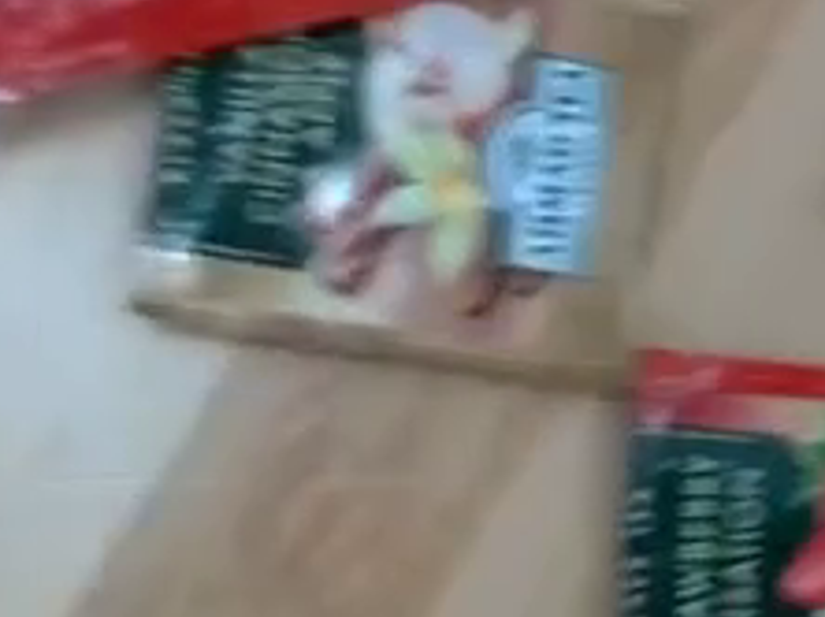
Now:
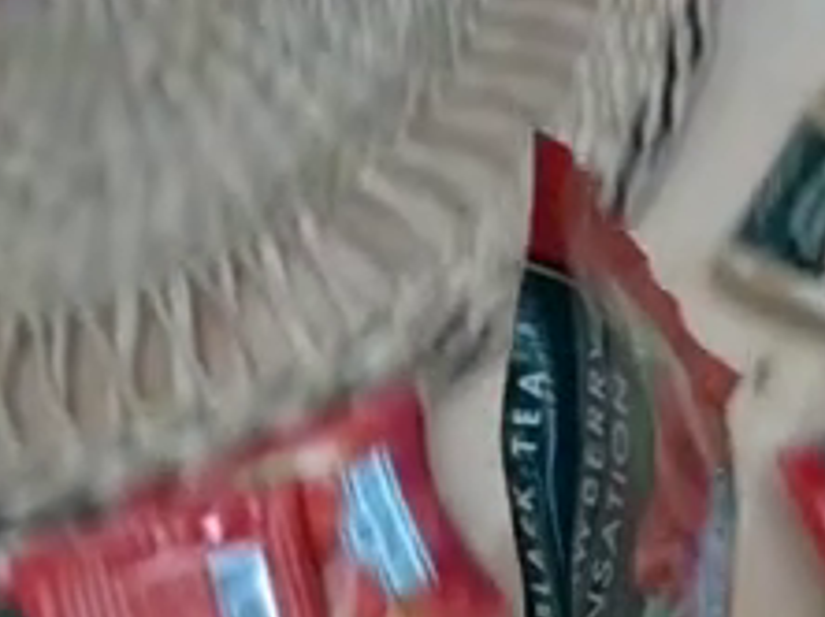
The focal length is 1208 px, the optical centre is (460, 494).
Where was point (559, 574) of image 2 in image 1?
moved
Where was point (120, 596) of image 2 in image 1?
out of view
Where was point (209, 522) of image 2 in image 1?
out of view
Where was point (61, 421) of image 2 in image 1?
out of view
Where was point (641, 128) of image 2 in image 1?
out of view
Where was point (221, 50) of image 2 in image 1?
out of view
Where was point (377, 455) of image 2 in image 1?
out of view
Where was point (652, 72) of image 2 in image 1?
out of view
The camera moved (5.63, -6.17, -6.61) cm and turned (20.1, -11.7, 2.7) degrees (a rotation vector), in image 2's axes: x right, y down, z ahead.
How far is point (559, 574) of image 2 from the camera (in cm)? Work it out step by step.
In image 1: it moved, so can't triangulate
Depth by eye: about 10.7 cm
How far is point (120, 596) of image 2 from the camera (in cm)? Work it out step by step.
In image 1: out of view, so can't triangulate
Depth by eye: about 27.1 cm
